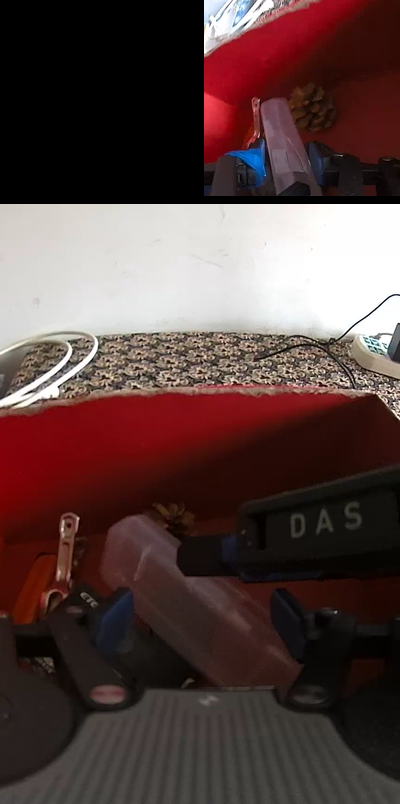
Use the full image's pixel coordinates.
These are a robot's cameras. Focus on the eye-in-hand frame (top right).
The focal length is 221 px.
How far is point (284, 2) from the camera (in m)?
0.390
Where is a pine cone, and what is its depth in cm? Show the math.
Pixel: (312, 110)
Edges: (305, 85), (319, 131)
Apparent span = sqrt((319 - 305)^2 + (131 - 85)^2) = 48 px
Physical span: about 4.8 cm
Distance = focal length * physical span / apparent span = 221 * 4.8 / 48 = 22.1 cm
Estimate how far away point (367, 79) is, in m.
0.207
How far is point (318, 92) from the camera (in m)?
0.218
